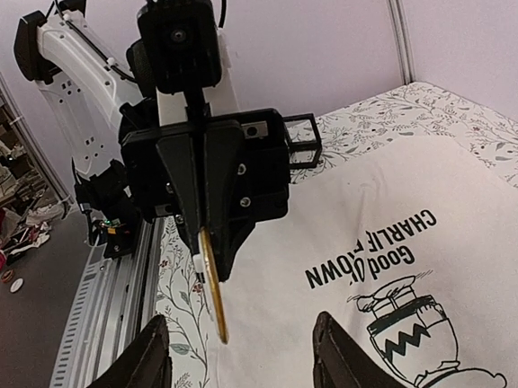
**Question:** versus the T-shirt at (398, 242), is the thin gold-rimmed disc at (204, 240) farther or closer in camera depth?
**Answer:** closer

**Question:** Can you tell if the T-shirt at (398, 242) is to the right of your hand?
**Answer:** yes

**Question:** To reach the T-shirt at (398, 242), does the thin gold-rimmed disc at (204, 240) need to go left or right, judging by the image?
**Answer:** right

